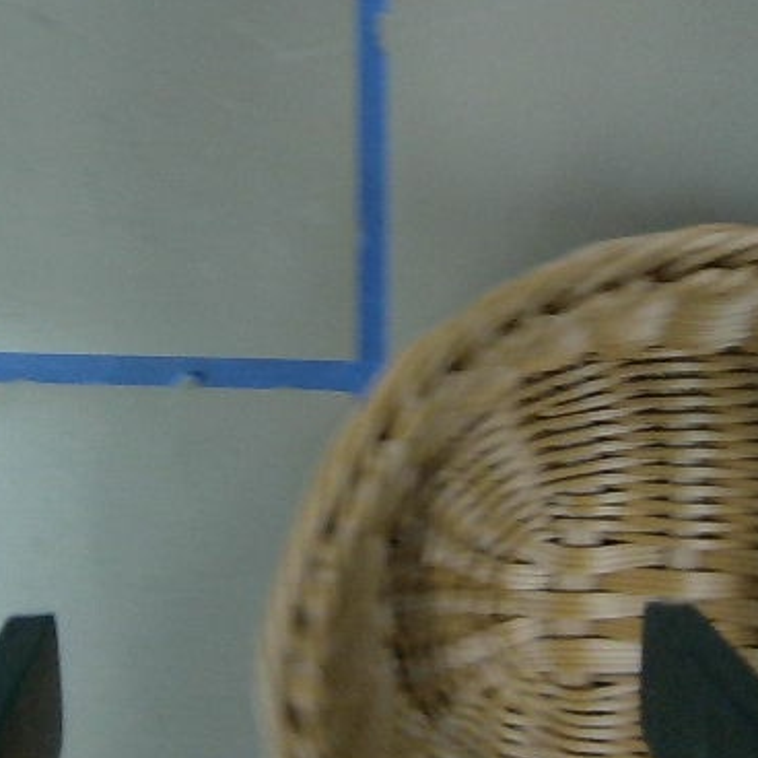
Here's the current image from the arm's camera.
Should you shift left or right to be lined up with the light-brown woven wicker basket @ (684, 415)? right
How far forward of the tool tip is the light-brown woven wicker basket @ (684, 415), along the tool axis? 13.6 centimetres
